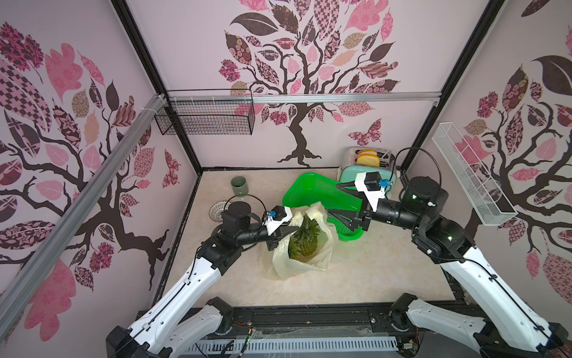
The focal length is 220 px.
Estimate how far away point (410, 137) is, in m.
1.131
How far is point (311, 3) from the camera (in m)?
0.711
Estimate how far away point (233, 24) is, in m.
0.752
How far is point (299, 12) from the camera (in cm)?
73.0
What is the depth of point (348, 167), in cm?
100.7
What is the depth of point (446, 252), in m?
0.413
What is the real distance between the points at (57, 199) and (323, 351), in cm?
85.7
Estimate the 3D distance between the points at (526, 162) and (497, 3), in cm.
52.0
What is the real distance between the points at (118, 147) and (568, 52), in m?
1.255
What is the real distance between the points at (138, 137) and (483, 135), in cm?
120.3
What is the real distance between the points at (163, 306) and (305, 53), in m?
0.902
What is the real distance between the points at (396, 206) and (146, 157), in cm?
89.3
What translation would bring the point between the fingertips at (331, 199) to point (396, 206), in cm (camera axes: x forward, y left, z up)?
-6.2, -13.6, -1.3
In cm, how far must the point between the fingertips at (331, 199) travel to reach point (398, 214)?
15.5
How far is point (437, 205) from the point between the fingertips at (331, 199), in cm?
22.6
